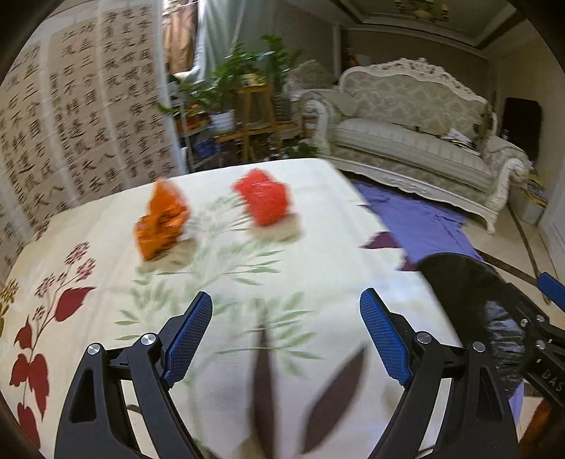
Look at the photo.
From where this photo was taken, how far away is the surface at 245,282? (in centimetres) 18.9 cm
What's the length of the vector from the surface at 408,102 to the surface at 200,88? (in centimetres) 173.1 cm
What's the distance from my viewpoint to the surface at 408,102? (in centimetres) 145.8 cm
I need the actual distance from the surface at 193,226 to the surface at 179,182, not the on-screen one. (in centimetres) 16.0 cm
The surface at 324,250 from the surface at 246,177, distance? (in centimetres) 11.9 cm
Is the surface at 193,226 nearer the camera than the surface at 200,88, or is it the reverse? the surface at 193,226
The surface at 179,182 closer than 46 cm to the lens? yes
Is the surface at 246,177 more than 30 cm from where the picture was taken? no
